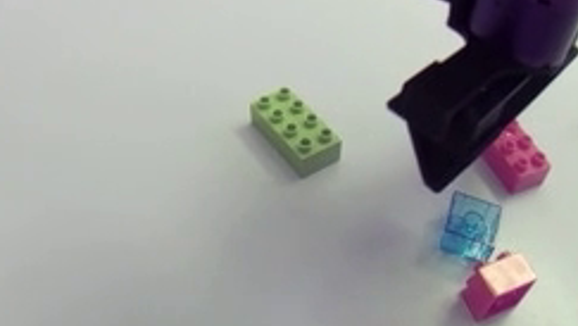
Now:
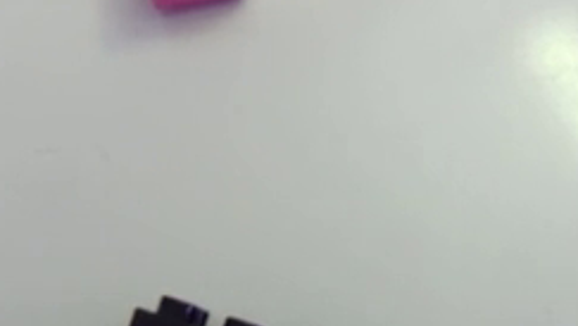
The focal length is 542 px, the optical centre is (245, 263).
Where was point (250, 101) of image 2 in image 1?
out of view
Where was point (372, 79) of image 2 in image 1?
out of view
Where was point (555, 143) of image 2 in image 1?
out of view
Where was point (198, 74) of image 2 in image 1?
out of view
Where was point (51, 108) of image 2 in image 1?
out of view
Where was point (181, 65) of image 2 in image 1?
out of view
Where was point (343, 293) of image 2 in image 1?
out of view
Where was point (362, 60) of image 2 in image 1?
out of view
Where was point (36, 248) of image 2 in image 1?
out of view
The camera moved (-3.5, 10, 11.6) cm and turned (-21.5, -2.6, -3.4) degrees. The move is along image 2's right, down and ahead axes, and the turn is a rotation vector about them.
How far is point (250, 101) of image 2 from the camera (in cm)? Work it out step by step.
Same point in image 1: out of view, so can't triangulate
Depth: about 15.4 cm
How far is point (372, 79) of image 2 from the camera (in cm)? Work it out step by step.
Same point in image 1: out of view, so can't triangulate
Depth: about 15.2 cm
